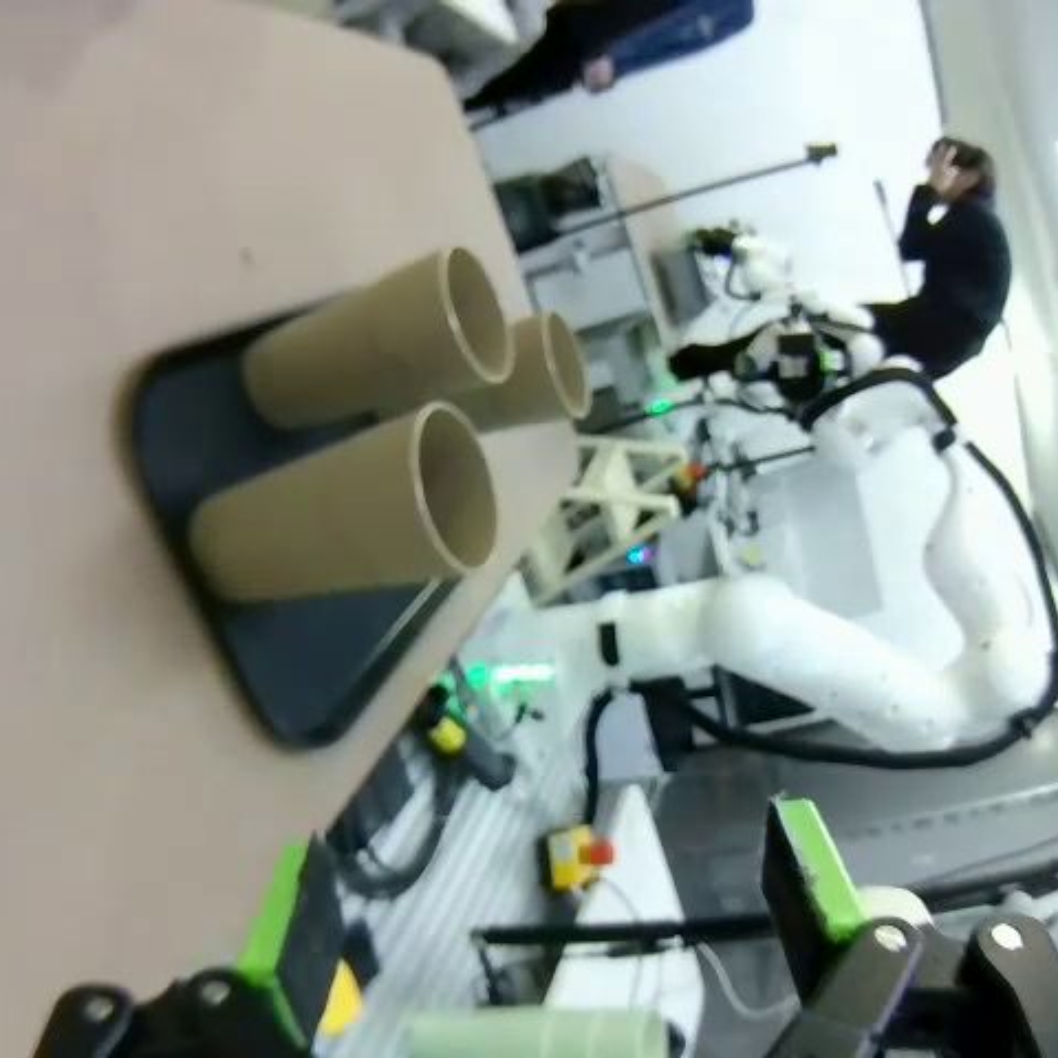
Given the location of the cup located at [389, 508], what camera-frame translation (left/right, up/down, forward/back) would bring the black tray located at [311, 660] to it?
right: 0.069 metres, up: 0.091 metres and back: 0.149 metres

Would the cup turn out too wide for fingers spreading to 0.1 metres?
no

